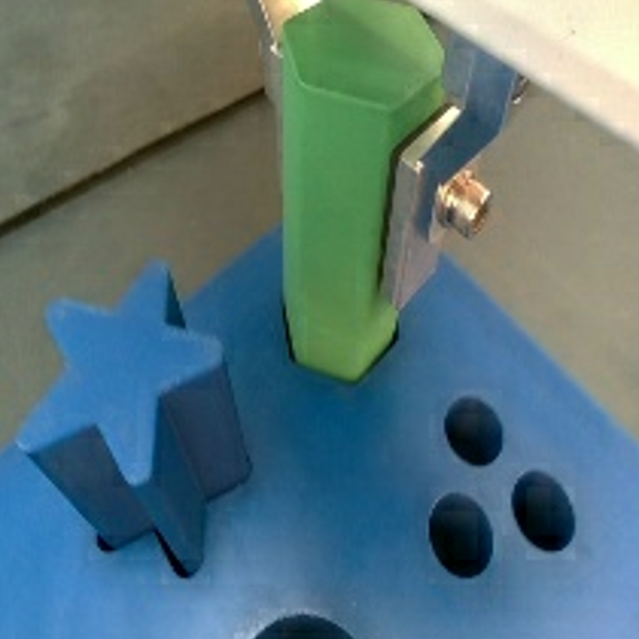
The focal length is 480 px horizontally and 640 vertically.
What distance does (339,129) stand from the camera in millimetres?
111

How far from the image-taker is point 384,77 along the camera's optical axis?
111 millimetres

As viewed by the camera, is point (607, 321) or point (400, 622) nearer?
point (400, 622)

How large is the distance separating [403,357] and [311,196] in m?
0.061

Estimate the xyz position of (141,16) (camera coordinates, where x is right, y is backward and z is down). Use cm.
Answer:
(-10.2, -27.2, -13.1)

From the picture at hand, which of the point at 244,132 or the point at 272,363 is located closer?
the point at 272,363

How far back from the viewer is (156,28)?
10.90 inches

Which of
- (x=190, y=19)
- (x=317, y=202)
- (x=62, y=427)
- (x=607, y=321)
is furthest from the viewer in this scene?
(x=190, y=19)

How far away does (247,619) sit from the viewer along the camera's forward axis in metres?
0.129

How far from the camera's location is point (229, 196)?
272 millimetres

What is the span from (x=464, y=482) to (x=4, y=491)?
14.1 centimetres

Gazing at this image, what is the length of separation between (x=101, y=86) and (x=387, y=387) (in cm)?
21.5

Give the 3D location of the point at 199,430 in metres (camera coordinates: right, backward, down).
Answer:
(-0.030, -0.119, 0.021)

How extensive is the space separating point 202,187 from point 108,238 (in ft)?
0.183

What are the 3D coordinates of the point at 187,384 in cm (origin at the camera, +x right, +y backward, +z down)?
(-3.0, -10.7, 1.1)

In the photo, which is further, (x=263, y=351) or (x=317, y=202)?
(x=263, y=351)

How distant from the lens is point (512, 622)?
128 millimetres

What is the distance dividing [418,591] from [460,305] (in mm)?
79

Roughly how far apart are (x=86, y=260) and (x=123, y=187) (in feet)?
0.141

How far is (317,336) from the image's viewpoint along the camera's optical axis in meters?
0.153

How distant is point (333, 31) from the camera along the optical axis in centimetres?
11.9

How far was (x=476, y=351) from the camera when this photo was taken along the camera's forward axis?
16.7cm

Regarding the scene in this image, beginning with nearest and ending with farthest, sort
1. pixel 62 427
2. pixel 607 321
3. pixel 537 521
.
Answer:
1. pixel 62 427
2. pixel 537 521
3. pixel 607 321
